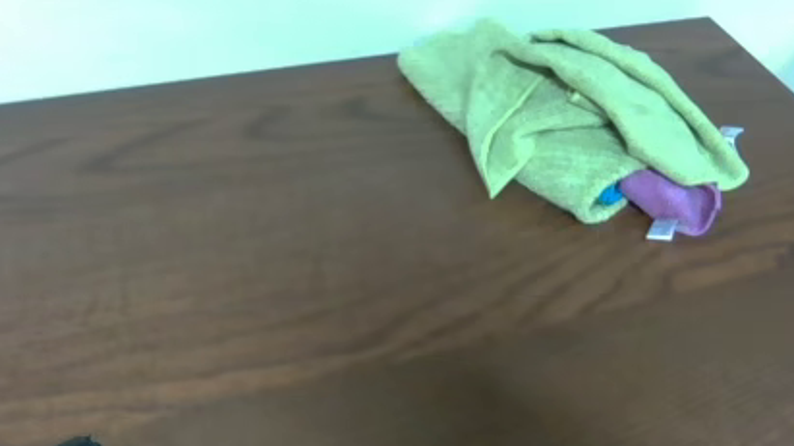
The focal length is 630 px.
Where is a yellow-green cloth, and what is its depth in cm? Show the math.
Pixel: (570, 112)
Edges: (437, 109), (727, 142)
Size in pixels = √((727 − 437)² + (142 − 109)²) = 292 px
Real size ≈ 24.7 cm
Depth = focal length × real size / size in pixels = 630 × 24.7 / 292 = 53.3 cm
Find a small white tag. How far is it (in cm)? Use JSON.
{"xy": [665, 224], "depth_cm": 49.0}
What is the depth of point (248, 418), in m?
0.390
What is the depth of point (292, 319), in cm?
43.7
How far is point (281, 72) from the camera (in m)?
0.619
